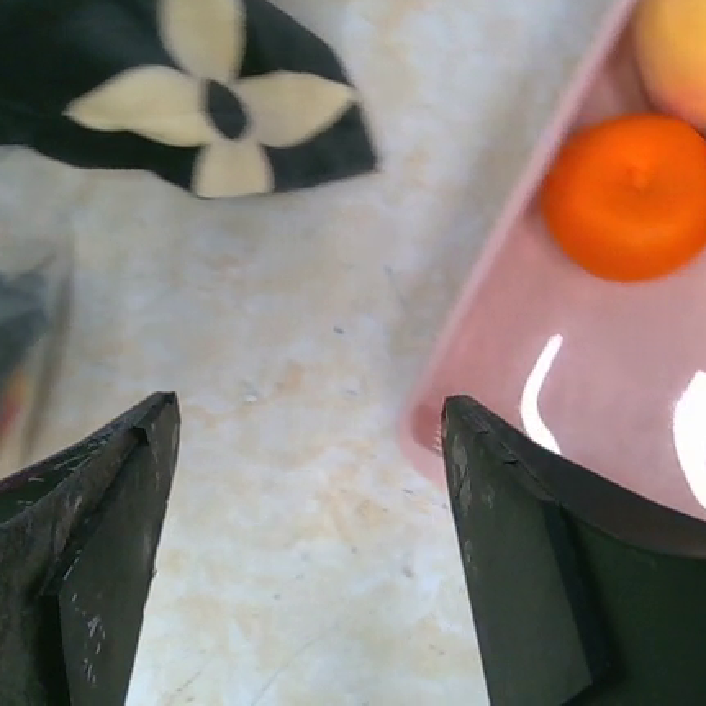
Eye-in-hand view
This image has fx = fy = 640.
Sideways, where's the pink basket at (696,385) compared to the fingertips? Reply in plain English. To line the gripper up with the pink basket, it needs to move 18.8 centimetres to the right.
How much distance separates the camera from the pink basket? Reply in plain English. From the lens, the pink basket is about 31.7 centimetres away.
